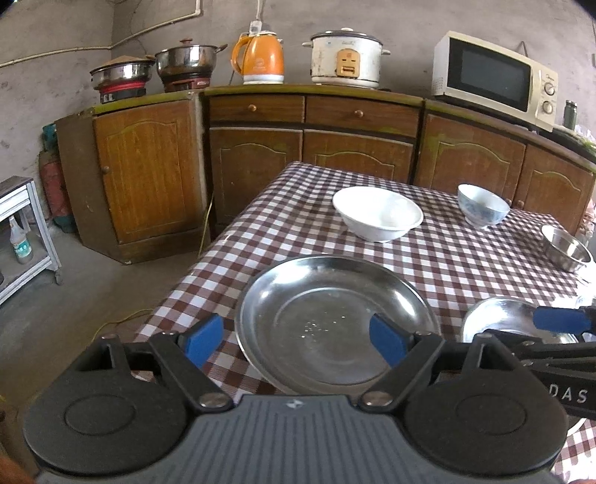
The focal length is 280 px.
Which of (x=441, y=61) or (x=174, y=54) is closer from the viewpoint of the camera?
(x=441, y=61)

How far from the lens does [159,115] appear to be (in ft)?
2.693

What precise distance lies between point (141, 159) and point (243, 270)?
81.4 cm

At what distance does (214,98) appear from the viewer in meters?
0.877

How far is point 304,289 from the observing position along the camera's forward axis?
335 millimetres

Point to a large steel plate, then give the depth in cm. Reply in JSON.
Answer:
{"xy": [335, 319], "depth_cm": 30.2}

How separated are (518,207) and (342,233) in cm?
76.3

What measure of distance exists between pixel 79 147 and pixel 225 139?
2.073ft

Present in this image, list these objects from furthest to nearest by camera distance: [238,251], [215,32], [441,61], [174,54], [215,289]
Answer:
1. [215,32]
2. [174,54]
3. [441,61]
4. [238,251]
5. [215,289]

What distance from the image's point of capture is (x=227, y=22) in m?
1.071

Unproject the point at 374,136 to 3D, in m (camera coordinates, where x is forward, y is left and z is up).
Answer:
(0.812, -0.248, 0.376)

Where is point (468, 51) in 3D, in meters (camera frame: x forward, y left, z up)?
(0.600, -0.563, 0.666)

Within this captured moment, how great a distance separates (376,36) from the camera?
3.166ft

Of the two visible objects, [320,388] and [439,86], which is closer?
[320,388]

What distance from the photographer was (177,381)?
0.212ft

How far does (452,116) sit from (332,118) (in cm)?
39.1

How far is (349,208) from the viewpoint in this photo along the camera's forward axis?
46.6 cm

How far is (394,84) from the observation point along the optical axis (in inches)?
41.73
